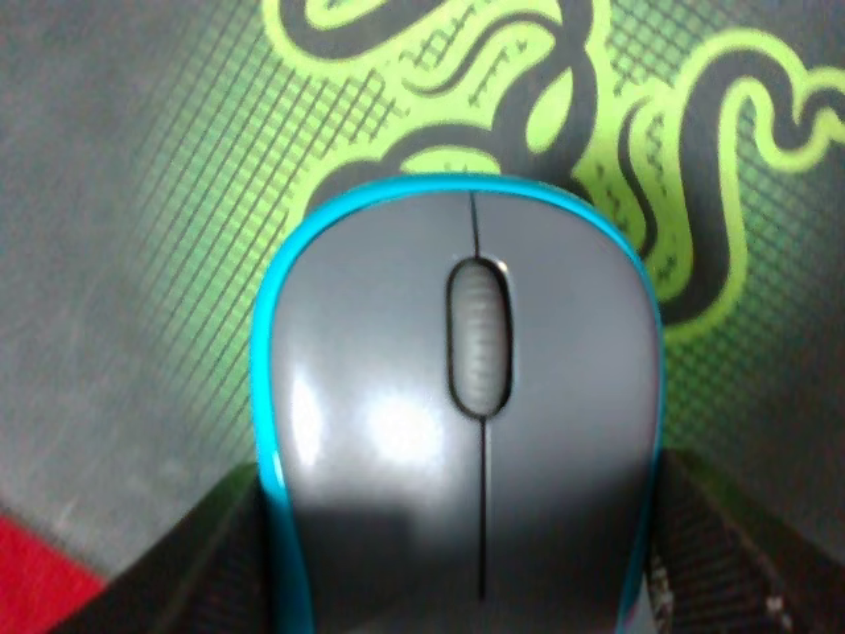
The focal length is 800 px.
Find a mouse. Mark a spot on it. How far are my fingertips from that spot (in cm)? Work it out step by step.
Where the fingertips would meet: pixel (452, 516), depth ~ 12.4 cm
Mouse: pixel (456, 344), depth ~ 9.4 cm
Forward = object depth - fingertip depth = 9.4 - 12.4 = -3.0 cm
Right of the fingertips ~ 0.0 cm
Down from the fingertips ~ -2.7 cm
Straight-line distance = sqrt(forward**2 + right**2 + down**2) = sqrt((-3.0)**2 + 0.0**2 + (-2.7)**2) = 4.0 cm
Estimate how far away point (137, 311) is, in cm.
19.1
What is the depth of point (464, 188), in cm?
10.1
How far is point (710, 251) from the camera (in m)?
0.178
